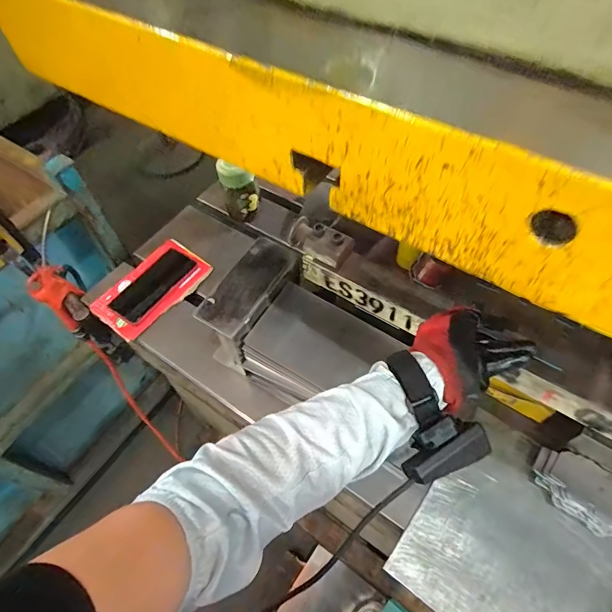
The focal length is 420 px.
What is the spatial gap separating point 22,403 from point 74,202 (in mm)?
592

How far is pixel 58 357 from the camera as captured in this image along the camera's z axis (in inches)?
46.43

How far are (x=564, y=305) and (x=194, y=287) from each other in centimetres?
63.4

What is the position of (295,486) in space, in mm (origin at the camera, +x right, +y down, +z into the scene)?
(-8, 134, 305)

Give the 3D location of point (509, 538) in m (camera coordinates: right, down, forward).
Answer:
(0.256, 0.293, 0.514)

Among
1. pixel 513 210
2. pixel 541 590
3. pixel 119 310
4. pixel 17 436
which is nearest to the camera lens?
pixel 513 210

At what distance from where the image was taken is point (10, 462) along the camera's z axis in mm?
1143

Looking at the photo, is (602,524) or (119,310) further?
(119,310)

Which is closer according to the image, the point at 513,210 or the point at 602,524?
the point at 513,210

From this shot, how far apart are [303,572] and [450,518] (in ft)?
2.975

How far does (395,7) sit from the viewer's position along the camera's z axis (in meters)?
0.257

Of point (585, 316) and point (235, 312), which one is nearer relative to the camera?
point (585, 316)

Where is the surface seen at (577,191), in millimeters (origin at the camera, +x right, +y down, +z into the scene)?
(126, -53, 196)

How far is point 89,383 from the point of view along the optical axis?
1.265 m

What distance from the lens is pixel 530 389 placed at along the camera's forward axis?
1.707 feet

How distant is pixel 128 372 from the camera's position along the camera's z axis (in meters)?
1.457

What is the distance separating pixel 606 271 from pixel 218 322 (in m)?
0.453

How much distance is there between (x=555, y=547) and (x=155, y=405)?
1.495m

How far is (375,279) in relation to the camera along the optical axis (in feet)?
1.908

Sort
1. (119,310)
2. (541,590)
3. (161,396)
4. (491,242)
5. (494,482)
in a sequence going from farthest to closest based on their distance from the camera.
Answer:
1. (161,396)
2. (119,310)
3. (494,482)
4. (541,590)
5. (491,242)

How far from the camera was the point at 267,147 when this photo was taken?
30.8cm

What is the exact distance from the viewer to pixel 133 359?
1.444 metres

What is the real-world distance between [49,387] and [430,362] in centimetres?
116.4
